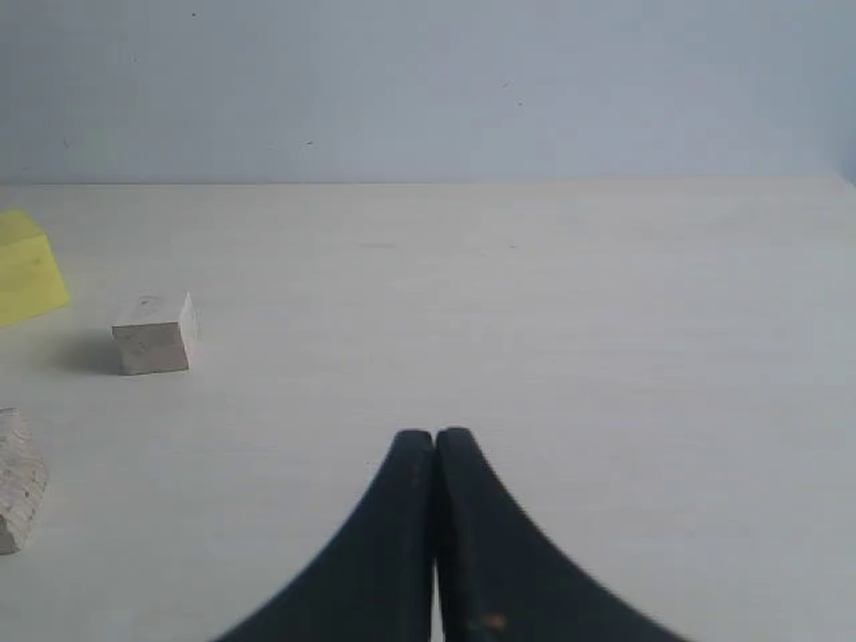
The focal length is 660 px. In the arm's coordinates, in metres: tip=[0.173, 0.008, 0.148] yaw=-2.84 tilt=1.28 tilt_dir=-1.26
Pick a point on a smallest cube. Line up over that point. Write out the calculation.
Smallest cube: pixel (154, 333)
Spot straight below the gripper: below the image
Gap right in the image ≈ -0.171 m
Gap up in the image ≈ 0.244 m
Image right, in the arm's axes = (cos(yaw), sin(yaw)) = (cos(-2.84), sin(-2.84)) = (-0.955, -0.297)
Image up, in the arm's axes = (-sin(yaw), cos(yaw)) = (0.297, -0.955)
Move = gap right × image right + gap up × image up = -0.171 × (-0.955, -0.297) + 0.244 × (0.297, -0.955) = (0.236, -0.182) m
New position = tip + move = (0.173, 0.008) + (0.236, -0.182) = (0.409, -0.174) m
Length of the move = √(0.236² + (-0.182)²) = 0.298 m
Lined up to begin with (within 0.02 m)? 0.298 ≥ 0.02, so no
